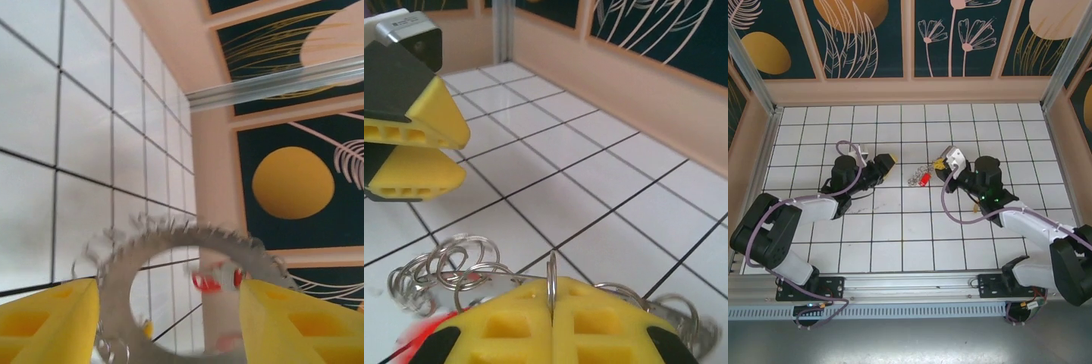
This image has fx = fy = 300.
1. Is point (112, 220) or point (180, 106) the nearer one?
Point (112, 220)
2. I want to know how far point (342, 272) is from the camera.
Approx. 0.668 meters
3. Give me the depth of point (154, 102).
Approx. 0.532 meters
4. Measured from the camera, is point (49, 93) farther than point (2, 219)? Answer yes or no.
Yes
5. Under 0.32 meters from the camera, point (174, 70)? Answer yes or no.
No
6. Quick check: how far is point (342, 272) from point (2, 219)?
Approx. 0.687 meters
